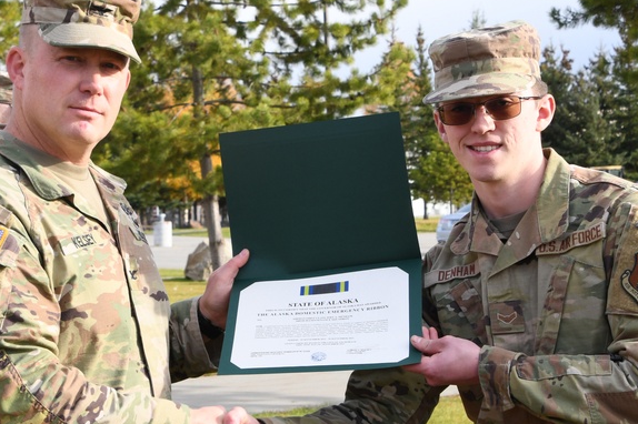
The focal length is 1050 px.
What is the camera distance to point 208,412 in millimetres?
2969

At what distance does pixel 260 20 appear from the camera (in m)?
13.2

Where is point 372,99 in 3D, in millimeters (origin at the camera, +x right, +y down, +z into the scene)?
(681, -1432, 13387)

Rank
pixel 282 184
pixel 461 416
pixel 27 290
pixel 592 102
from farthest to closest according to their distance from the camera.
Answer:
pixel 592 102 > pixel 461 416 > pixel 282 184 > pixel 27 290

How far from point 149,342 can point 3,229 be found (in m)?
0.58

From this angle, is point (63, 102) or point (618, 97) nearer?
point (63, 102)

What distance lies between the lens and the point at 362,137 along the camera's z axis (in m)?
3.09

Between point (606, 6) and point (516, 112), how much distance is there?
7.09 m

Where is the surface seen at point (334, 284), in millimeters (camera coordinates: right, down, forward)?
(44, 216, 3106)

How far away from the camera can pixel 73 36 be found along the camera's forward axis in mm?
2796

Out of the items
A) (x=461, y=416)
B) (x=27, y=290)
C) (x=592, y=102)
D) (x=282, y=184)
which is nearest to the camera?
(x=27, y=290)

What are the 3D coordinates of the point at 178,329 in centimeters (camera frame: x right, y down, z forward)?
(-45, 38, 336)

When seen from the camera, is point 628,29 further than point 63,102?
Yes

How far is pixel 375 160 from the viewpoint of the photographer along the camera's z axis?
3.09 metres

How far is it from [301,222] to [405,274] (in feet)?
1.17

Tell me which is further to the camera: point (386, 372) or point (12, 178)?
point (386, 372)

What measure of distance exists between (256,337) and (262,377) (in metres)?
7.41

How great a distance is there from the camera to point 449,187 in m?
44.9

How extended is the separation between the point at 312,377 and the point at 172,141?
12.2ft

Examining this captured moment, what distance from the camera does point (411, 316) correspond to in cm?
291

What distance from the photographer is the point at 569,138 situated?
4023 centimetres

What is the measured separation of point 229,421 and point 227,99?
10.9 metres

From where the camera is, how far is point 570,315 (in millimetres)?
2769
